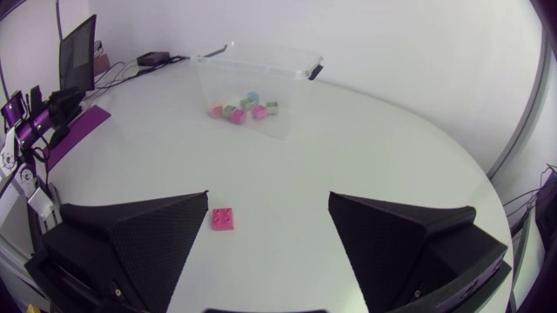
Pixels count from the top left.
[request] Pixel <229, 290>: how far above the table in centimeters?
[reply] 0.0
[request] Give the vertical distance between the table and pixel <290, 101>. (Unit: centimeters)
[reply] 11.1
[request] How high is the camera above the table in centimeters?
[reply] 29.8
